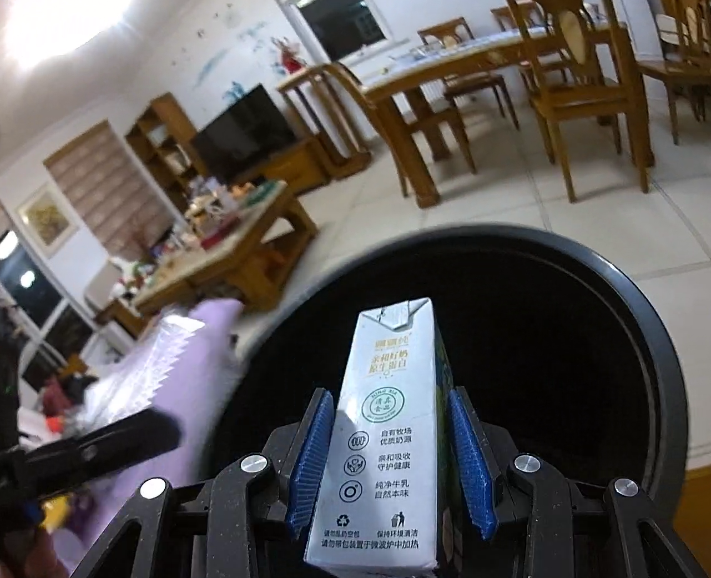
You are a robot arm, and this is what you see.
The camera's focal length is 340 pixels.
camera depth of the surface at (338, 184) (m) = 3.3
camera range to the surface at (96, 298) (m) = 3.1
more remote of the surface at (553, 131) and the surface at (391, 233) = surface at (391, 233)
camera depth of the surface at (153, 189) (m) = 4.2
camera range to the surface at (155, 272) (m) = 2.6
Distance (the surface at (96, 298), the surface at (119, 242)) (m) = 0.9
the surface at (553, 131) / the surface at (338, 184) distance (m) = 2.3
